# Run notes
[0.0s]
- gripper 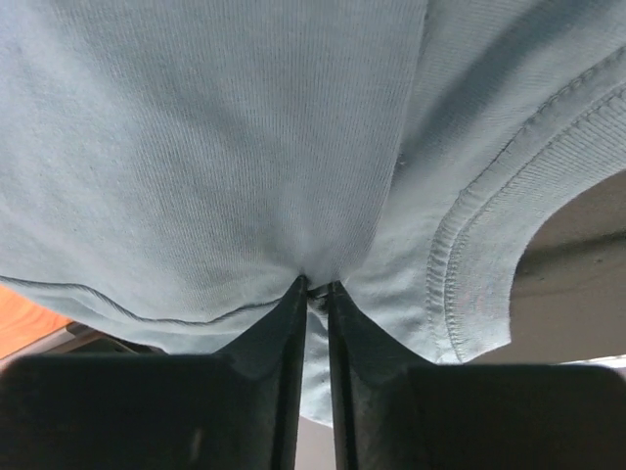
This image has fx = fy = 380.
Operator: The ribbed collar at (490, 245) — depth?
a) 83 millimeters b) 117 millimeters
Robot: b
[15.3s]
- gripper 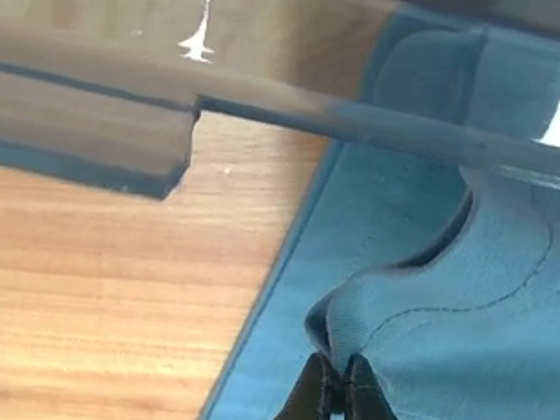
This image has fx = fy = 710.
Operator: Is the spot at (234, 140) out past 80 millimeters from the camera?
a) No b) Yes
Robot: b
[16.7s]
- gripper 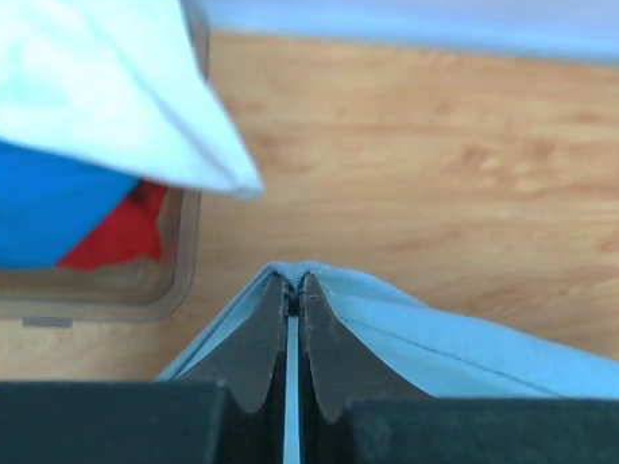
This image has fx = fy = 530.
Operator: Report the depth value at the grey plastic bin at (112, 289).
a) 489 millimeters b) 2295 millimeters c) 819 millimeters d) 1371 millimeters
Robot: a
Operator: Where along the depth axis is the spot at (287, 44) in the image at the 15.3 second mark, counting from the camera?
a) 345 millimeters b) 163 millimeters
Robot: b
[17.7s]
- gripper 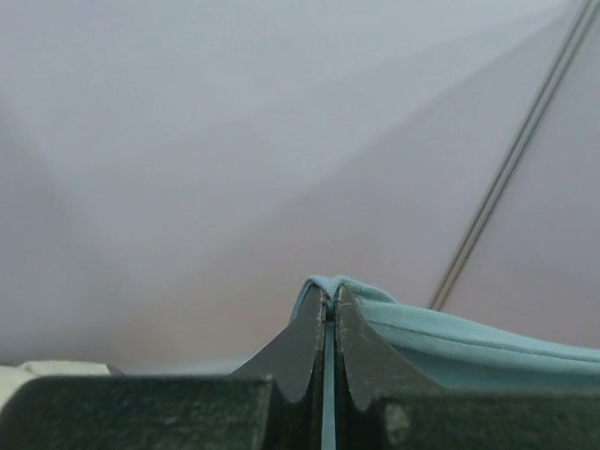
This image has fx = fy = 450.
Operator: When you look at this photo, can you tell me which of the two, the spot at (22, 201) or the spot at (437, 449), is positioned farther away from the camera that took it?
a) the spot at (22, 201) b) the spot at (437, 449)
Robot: a
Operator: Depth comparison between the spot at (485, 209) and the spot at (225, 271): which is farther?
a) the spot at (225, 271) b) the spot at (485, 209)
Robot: b
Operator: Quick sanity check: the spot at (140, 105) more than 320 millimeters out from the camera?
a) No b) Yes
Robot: b
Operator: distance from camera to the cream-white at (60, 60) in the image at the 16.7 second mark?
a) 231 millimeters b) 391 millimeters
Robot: b
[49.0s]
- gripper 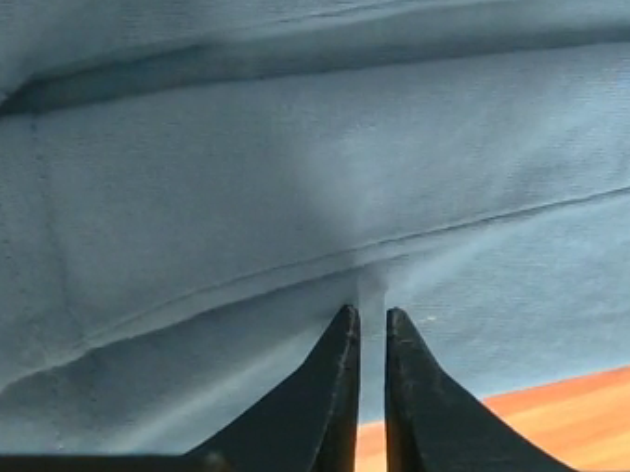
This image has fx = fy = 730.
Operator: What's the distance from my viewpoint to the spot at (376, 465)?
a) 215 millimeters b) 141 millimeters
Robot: a
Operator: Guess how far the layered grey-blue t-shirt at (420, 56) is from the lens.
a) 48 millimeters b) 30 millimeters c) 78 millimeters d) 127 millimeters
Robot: d
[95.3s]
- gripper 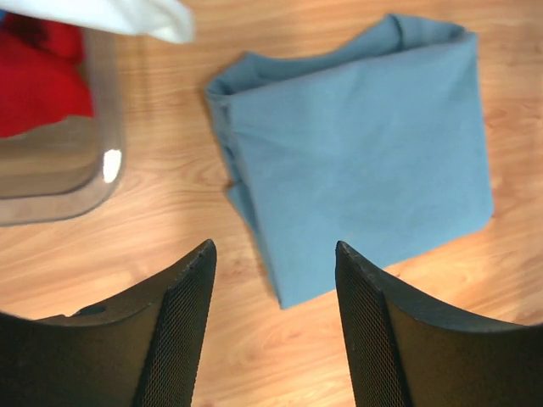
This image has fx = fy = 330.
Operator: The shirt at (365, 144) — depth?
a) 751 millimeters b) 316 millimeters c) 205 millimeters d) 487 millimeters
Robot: b
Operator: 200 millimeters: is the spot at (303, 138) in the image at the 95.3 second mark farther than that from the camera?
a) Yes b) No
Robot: a
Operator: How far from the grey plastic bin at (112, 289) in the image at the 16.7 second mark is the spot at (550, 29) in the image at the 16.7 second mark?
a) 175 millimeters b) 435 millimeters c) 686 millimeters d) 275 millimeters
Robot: c
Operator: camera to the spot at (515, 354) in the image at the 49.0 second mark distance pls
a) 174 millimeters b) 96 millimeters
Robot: a
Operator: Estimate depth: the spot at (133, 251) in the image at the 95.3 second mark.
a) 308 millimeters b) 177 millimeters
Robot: a
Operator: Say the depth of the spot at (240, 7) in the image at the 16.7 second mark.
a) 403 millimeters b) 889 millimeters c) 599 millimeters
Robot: c
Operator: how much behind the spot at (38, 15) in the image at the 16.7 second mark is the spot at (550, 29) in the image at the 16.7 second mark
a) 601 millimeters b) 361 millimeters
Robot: b
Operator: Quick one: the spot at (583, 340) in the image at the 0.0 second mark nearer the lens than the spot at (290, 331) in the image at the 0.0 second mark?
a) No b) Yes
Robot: a
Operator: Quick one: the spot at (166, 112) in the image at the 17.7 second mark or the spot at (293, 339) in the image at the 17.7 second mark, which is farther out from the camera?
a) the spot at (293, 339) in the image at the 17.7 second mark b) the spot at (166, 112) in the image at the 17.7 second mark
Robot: b
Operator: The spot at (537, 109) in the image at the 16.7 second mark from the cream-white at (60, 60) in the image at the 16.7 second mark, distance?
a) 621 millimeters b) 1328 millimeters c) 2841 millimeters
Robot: a
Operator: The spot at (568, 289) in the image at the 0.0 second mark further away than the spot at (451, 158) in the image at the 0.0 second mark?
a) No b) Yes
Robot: b
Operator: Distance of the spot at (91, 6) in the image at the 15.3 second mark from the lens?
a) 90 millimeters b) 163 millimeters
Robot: b
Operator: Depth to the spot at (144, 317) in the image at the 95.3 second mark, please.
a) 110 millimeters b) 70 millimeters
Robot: b
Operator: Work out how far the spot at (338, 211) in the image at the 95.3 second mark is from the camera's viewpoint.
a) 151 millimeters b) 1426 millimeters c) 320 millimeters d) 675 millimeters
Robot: c
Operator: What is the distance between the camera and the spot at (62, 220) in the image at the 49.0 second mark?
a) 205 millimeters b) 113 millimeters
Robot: b
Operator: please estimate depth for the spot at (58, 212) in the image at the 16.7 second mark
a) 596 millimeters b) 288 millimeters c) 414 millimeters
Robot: c
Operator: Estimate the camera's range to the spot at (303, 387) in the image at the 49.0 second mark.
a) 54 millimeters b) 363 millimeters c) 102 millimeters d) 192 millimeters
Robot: c
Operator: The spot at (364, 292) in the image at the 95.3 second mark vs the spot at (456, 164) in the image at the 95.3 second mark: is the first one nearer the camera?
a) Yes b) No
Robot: a
